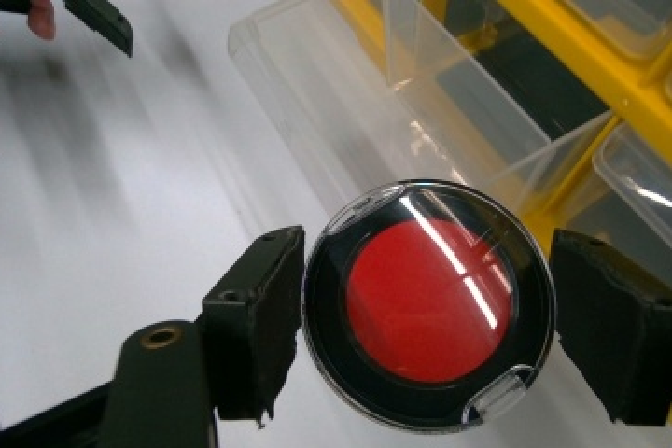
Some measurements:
### Does the red disc fit in 5 cm of space side to side?
Options: Yes | No
Yes

### What depth does the camera see the red disc at?
Options: 2 cm | 4 cm | 1 cm | 8 cm
8 cm

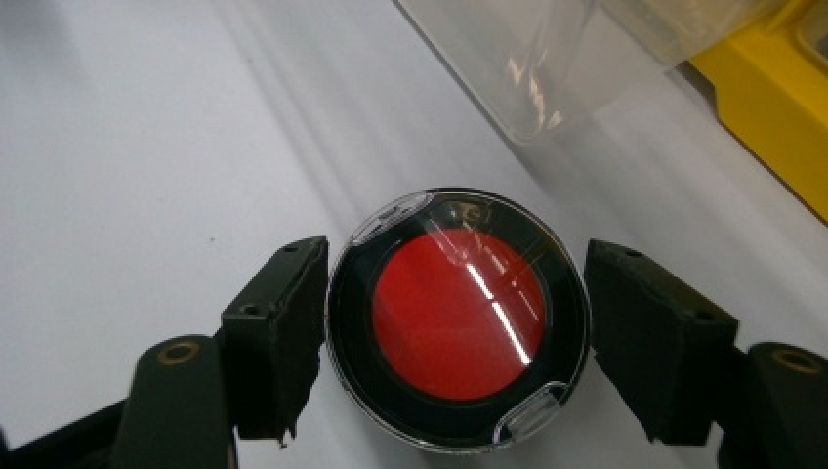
### What depth does the camera see the red disc at?
Options: 8 cm | 12 cm
8 cm

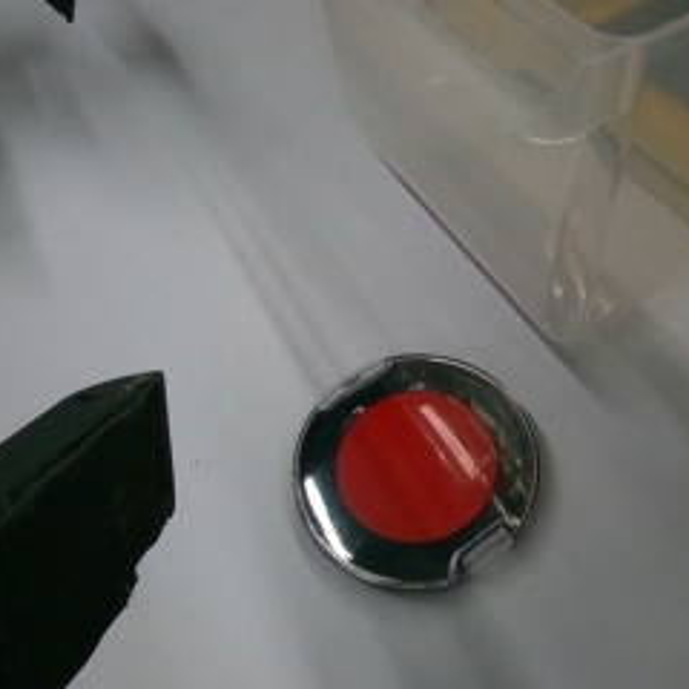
### What depth does the camera see the red disc at?
Options: 11 cm | 7 cm | 16 cm | 24 cm
16 cm

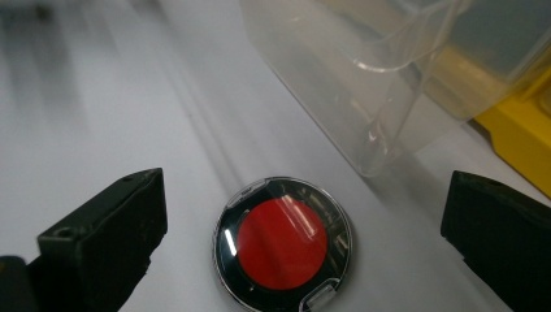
### What depth does the camera see the red disc at?
Options: 4 cm | 7 cm | 13 cm
13 cm

